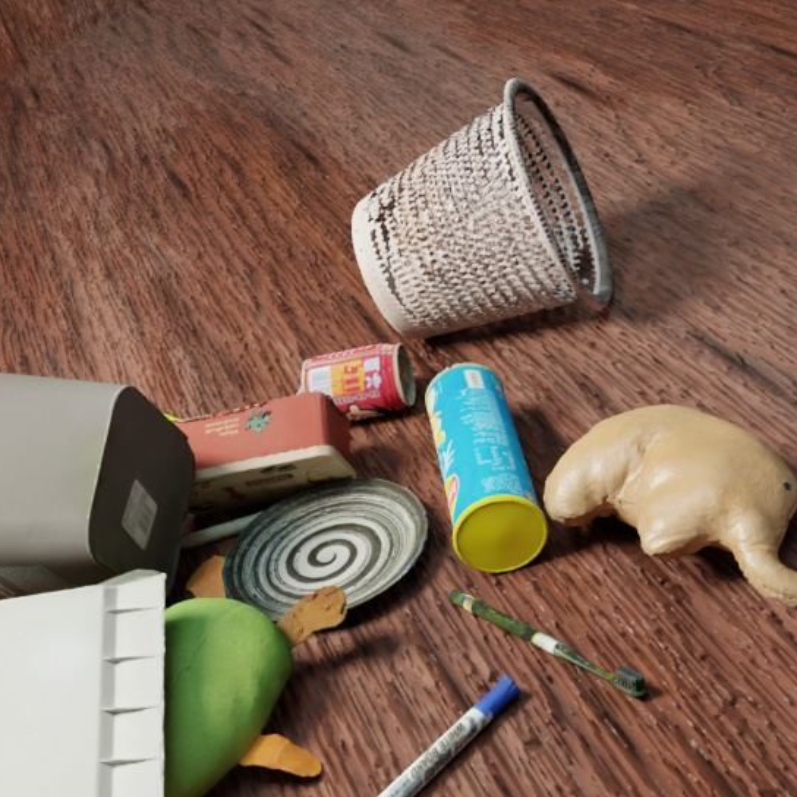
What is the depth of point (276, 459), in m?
1.169
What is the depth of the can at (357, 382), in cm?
127.0
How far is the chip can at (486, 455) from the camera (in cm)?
110.2
